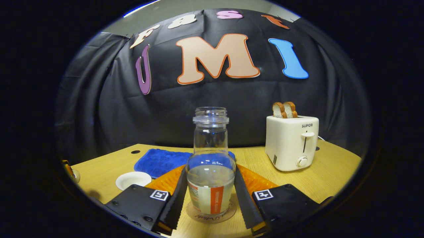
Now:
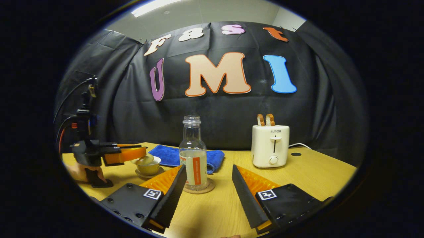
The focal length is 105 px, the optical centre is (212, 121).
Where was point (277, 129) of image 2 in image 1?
[307, 122]
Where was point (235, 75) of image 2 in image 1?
[239, 57]
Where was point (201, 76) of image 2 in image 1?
[197, 59]
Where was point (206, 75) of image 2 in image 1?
[203, 57]
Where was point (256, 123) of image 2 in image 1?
[271, 114]
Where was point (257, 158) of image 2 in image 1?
[283, 160]
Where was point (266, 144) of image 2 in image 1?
[295, 143]
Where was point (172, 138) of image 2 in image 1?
[167, 138]
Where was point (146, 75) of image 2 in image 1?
[132, 68]
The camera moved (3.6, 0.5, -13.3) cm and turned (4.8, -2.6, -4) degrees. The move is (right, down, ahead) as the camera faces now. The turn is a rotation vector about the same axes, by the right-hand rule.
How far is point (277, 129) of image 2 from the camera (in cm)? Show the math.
Same point in image 1: (307, 122)
Lens distortion: too large to triangulate
Depth by eye ≈ 30.9 cm
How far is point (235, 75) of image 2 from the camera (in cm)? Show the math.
Same point in image 1: (239, 57)
Lens distortion: too large to triangulate
Depth by eye ≈ 56.4 cm
